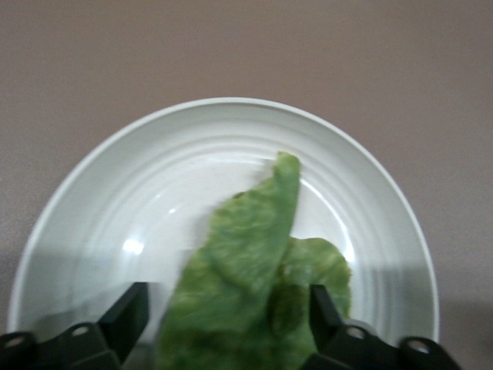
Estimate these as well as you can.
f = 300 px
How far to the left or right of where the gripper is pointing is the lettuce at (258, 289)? 15 mm right
